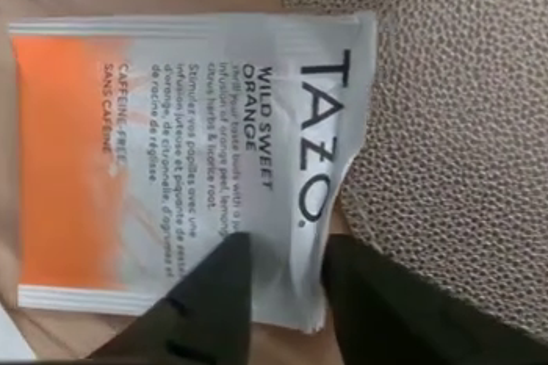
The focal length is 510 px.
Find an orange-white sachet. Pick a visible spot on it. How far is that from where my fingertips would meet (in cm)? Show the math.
Where the fingertips would meet: at (299, 253), depth ≈ 10.9 cm
Orange-white sachet: at (194, 165), depth ≈ 9.6 cm
Forward = object depth − fingertip depth = 9.6 − 10.9 = -1.3 cm
Right of the fingertips ≈ -2.1 cm
Down from the fingertips ≈ -1.9 cm
Straight-line distance = √(forward² + right² + down²) = √((-1.3)² + (-2.1)² + (-1.9)²) = 3.1 cm
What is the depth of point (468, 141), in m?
0.093
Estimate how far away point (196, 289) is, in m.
0.077
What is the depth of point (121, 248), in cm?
9.8
